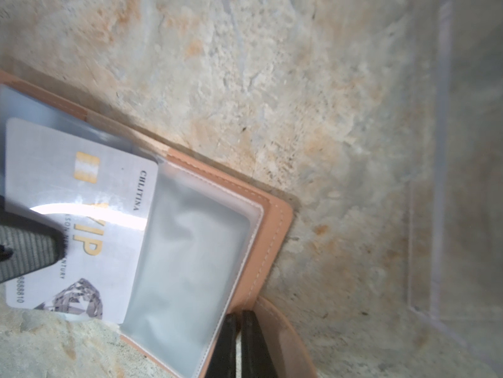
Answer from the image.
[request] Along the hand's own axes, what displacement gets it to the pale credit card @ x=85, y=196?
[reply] left by 0.069 m, up by 0.047 m and forward by 0.022 m
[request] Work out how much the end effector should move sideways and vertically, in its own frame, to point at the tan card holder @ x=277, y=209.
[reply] right by 0.014 m and up by 0.046 m
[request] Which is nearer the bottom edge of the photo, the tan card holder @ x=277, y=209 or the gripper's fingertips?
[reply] the gripper's fingertips
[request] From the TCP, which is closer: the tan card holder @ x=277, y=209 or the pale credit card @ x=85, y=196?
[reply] the tan card holder
